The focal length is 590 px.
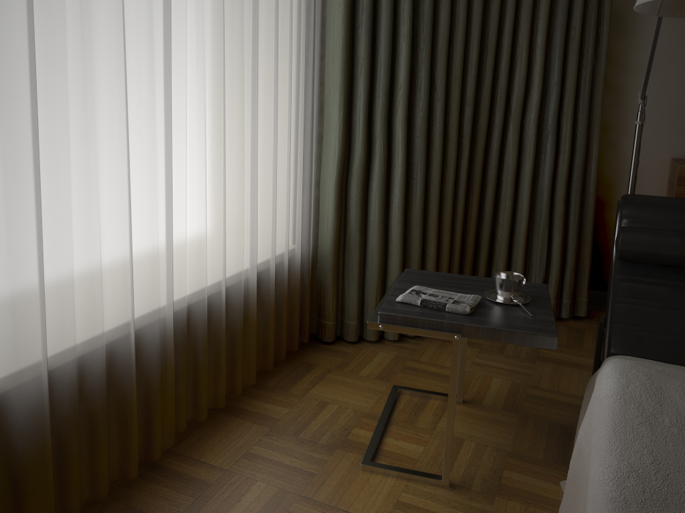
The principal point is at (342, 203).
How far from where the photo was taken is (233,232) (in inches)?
82.9

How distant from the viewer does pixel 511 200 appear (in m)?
3.03

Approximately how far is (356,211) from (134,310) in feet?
4.11

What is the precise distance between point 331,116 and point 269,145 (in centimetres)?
44

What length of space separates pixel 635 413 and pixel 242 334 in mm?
1335

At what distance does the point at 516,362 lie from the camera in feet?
8.77

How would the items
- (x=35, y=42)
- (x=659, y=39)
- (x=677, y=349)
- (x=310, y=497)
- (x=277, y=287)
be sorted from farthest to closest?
1. (x=659, y=39)
2. (x=277, y=287)
3. (x=677, y=349)
4. (x=310, y=497)
5. (x=35, y=42)

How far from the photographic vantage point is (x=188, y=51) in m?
1.81

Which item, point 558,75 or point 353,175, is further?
point 558,75

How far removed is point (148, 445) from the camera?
180cm

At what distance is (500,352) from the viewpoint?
109 inches

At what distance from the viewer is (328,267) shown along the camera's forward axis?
2708 millimetres

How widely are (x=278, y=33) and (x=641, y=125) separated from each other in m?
1.61

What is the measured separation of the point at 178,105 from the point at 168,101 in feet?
0.22

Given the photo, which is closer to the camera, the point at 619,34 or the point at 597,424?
the point at 597,424

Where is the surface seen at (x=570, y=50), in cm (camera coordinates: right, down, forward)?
(114, -77, 296)

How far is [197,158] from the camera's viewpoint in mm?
1867

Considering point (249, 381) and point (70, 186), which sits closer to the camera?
point (70, 186)

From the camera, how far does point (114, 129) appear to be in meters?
1.55

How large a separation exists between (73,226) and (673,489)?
1.45m

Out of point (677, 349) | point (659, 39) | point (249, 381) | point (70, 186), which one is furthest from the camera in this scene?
point (659, 39)

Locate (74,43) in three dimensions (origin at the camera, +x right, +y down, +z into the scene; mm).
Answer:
(-643, -385, 1417)

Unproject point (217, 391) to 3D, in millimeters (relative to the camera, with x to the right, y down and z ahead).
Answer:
(-447, 670, 2105)
